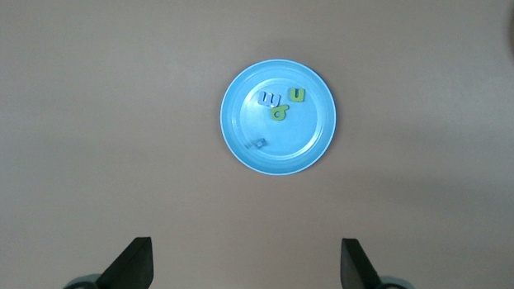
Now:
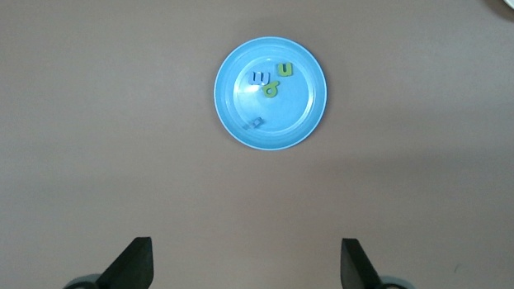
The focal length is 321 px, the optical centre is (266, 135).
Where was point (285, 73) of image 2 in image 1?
[296, 98]
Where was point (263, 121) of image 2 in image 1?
[266, 143]
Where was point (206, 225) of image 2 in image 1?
[192, 237]
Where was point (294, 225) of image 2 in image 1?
[280, 253]
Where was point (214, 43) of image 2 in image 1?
[229, 56]
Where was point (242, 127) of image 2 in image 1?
[244, 146]
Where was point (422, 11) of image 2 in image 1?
[447, 58]
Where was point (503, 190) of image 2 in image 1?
[503, 256]
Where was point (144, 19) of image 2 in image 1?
[164, 21]
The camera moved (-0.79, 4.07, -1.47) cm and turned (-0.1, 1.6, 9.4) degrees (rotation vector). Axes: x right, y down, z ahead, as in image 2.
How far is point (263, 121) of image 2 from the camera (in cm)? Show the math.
In image 1: (266, 143)
Lens distortion: small
Corrected for the turn = (266, 143) rotated by (0.1, -1.6, -9.4) degrees = (258, 143)
Disparity in y = 143 − 121 = 22 px
Pixels from centre = 143 − 135 = 8 px
Depth = (focal length × move down − pixels from centre × move ahead) ÷ disparity = (321 × 4.07 − 8 × (-1.47)) ÷ 22 = (1306.47 − (-11.76)) ÷ 22 = 1318.23 ÷ 22 = 59.9 cm
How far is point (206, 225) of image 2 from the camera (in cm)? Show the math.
In image 1: (192, 237)
Lens distortion: small
Corrected for the turn = (192, 237) rotated by (0.1, -1.6, -9.4) degrees = (200, 249)
Disparity in y = 249 − 225 = 24 px
Pixels from centre = 249 − 135 = 114 px
Depth = (focal length × move down − pixels from centre × move ahead) ÷ disparity = (321 × 4.07 − 114 × (-1.47)) ÷ 24 = (1306.47 − (-167.58)) ÷ 24 = 1474.05 ÷ 24 = 61.4 cm
